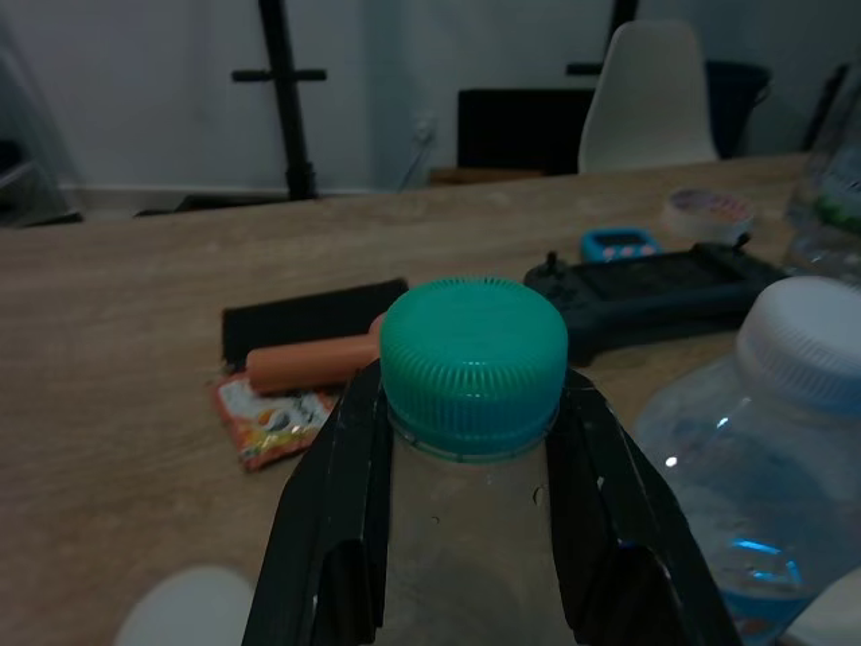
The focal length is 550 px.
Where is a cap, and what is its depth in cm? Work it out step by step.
Position in the image: (471, 358)
Edges: (381, 370), (567, 370)
Size in pixels = 567 - 381 = 186 px
True size ≈ 2.7 cm
Depth = focal length · true size / size in pixels = 550 · 2.7 / 186 = 8.0 cm
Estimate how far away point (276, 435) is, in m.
0.339
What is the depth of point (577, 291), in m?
0.404
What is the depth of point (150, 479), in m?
0.323
